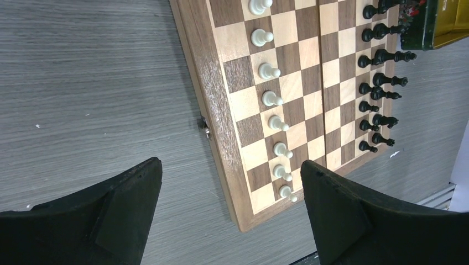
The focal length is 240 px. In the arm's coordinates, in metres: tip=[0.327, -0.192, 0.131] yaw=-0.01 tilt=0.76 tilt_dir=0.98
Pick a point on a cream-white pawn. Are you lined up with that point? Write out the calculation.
Cream-white pawn: at (280, 151)
Where the gripper would land if lowered vertically: (180, 125)
Offset right in the picture: about 0.107 m
Offset up in the picture: about -0.035 m
Picture right, in the arm's axes = (cos(yaw), sin(yaw)) = (cos(-0.01), sin(-0.01)) = (1.000, -0.010)
Picture up, in the arm's axes = (-sin(yaw), cos(yaw)) = (0.010, 1.000)
Move = offset right * picture right + offset up * picture up = 0.107 * (1.000, -0.010) + (-0.035) * (0.010, 1.000) = (0.107, -0.036) m
Goal = tip + move = (0.327, -0.192) + (0.107, -0.036) = (0.434, -0.228) m
Length of the move = sqrt(0.107^2 + (-0.036)^2) = 0.113 m
Lined up (within 0.02 m)? 0.113 >= 0.02, so no
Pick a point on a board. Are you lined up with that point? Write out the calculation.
Board: at (308, 52)
Where the gripper would land if lowered vertically: (180, 125)
Offset right in the picture: about 0.137 m
Offset up in the picture: about 0.076 m
Picture right, in the arm's axes = (cos(yaw), sin(yaw)) = (cos(-0.01), sin(-0.01)) = (1.000, -0.010)
Picture up, in the arm's axes = (-sin(yaw), cos(yaw)) = (0.010, 1.000)
Move = offset right * picture right + offset up * picture up = 0.137 * (1.000, -0.010) + 0.076 * (0.010, 1.000) = (0.138, 0.075) m
Goal = tip + move = (0.327, -0.192) + (0.138, 0.075) = (0.465, -0.117) m
Length of the move = sqrt(0.138^2 + 0.075^2) = 0.157 m
Lined up (within 0.02 m)? 0.157 >= 0.02, so no
